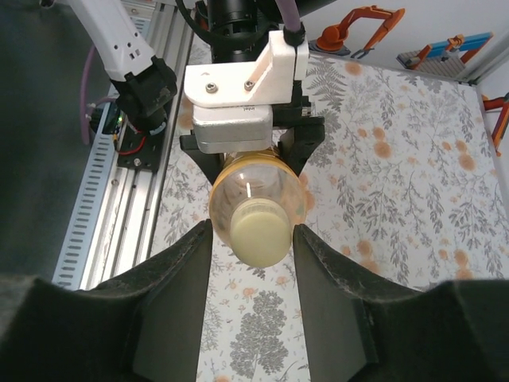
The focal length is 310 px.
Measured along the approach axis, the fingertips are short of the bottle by 0.012 metres.
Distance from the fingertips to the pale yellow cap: 0.005 metres.
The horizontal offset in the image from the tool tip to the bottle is 0.002 metres to the right.
